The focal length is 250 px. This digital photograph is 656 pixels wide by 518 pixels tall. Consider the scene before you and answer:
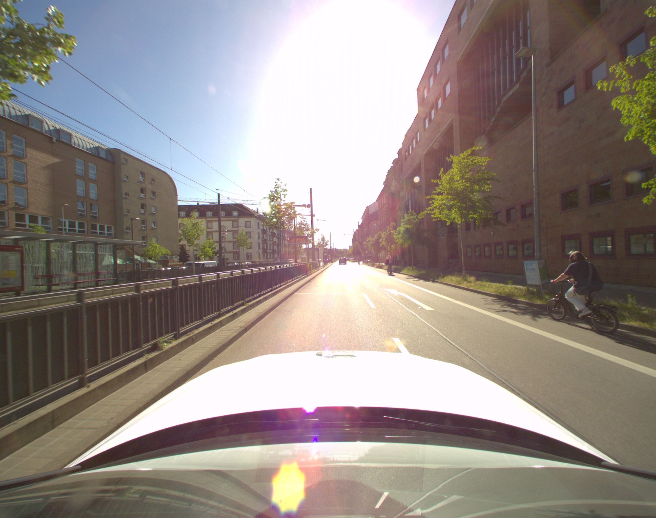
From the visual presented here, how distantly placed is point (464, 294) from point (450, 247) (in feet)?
46.4

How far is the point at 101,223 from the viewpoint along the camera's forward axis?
117ft

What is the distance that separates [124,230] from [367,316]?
153 feet

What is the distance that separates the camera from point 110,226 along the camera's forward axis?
37066mm

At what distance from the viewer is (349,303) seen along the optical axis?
331 inches

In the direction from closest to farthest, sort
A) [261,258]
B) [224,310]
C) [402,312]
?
1. [224,310]
2. [402,312]
3. [261,258]

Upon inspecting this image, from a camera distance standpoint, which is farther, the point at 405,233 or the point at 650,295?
the point at 405,233

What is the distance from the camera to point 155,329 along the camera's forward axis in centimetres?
346

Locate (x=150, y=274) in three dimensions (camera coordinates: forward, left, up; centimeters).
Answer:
(1945, 1439, -131)

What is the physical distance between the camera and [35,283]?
1204 centimetres

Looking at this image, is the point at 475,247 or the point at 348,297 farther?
the point at 475,247

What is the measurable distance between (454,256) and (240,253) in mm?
64164

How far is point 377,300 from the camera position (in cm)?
891

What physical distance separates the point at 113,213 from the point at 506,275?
4998 cm

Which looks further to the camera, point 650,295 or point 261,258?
point 261,258

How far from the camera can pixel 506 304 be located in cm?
793

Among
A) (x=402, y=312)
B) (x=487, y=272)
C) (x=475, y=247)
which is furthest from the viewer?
(x=475, y=247)

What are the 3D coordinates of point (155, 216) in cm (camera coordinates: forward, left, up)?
(4501, 3253, 735)

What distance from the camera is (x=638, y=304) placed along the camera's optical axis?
6.39 m

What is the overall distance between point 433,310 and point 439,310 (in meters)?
0.17

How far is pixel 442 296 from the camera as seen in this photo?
9767 millimetres

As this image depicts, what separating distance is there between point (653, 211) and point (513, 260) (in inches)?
260

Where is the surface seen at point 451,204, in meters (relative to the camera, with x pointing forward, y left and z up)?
(13.62, -6.58, 2.91)
